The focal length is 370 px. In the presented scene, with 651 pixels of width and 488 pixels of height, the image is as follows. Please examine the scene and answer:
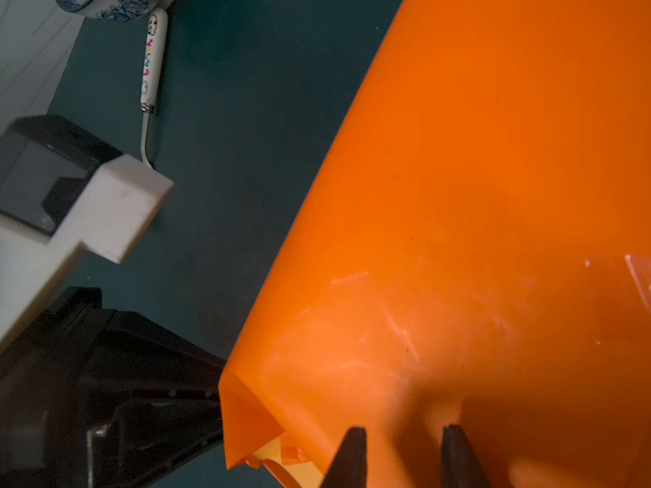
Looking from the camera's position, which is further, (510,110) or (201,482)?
(201,482)

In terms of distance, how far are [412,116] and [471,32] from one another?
0.086 ft

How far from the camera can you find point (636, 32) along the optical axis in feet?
0.231

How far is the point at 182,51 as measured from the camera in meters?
0.344

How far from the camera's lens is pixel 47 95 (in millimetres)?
510

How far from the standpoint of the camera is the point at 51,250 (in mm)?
143

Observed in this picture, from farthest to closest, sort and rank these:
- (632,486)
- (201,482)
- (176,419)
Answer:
1. (201,482)
2. (176,419)
3. (632,486)

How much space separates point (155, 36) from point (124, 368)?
0.952 ft

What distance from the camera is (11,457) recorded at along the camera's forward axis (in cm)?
14.1

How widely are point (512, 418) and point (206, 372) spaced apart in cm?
14.6

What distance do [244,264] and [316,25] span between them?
159 millimetres

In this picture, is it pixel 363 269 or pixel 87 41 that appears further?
pixel 87 41

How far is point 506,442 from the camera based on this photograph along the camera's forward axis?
8.2 cm

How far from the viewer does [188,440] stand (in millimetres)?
187

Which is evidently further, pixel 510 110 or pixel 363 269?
pixel 363 269

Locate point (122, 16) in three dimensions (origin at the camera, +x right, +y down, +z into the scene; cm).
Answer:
(-15.9, -17.4, 33.7)

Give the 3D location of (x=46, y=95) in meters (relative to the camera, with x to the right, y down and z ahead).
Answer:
(-0.319, -0.165, 0.509)

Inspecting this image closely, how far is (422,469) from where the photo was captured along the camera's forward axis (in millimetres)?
93

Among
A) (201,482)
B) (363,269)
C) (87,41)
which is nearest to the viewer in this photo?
(363,269)

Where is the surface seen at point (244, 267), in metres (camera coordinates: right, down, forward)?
(-0.051, 0.015, 0.266)

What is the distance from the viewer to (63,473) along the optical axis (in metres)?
0.170

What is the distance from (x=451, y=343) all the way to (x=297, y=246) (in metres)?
0.058

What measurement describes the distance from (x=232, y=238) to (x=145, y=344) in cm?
11.2
